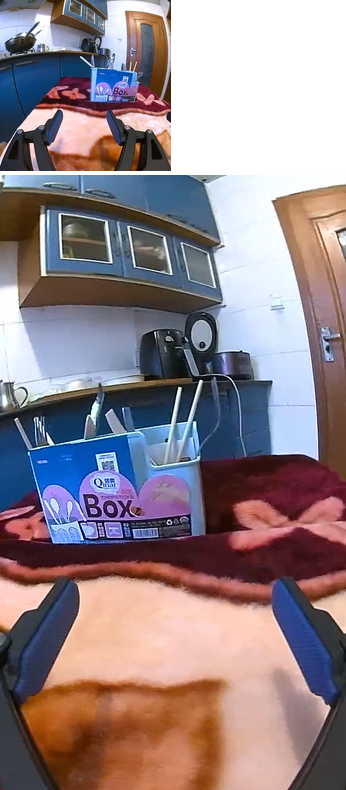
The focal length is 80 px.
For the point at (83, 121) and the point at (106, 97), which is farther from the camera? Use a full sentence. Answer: Of the point at (83, 121) and the point at (106, 97), the camera is farther from the point at (106, 97).
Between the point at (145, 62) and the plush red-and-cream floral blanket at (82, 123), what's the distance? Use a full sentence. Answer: The actual distance between the point at (145, 62) and the plush red-and-cream floral blanket at (82, 123) is close to 156.9 centimetres.
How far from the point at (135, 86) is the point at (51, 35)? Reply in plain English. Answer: Straight-line distance, the point at (51, 35) to the point at (135, 86): 119.6 centimetres.
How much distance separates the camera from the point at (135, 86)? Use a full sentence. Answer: Relative to the camera, the point at (135, 86) sits at a depth of 26.1 centimetres.
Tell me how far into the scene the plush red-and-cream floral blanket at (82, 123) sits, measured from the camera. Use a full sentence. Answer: The plush red-and-cream floral blanket at (82, 123) is at a depth of 17.4 centimetres.
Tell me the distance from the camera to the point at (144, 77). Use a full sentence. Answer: The point at (144, 77) lies at roughly 123.5 centimetres from the camera.
